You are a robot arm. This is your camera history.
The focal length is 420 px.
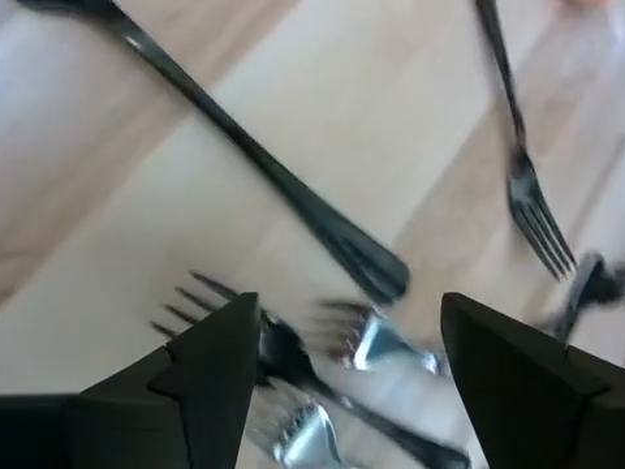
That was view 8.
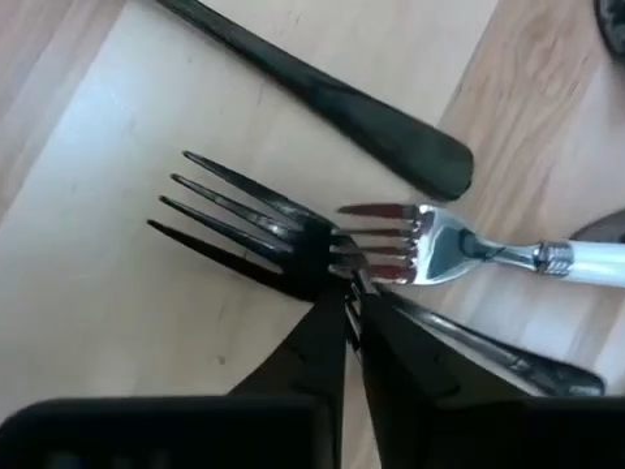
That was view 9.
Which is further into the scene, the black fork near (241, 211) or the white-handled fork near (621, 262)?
the white-handled fork

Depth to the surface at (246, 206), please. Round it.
11 cm

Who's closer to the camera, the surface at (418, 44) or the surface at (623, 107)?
the surface at (418, 44)

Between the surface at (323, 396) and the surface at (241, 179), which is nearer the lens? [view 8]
the surface at (241, 179)

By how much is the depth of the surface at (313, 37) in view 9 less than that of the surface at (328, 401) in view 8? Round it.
4 cm

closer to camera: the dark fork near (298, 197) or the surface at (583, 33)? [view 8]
the dark fork near (298, 197)

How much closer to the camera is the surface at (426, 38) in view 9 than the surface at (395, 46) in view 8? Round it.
4 cm

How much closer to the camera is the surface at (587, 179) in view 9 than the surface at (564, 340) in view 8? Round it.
8 cm

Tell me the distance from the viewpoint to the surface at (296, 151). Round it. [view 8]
14 cm

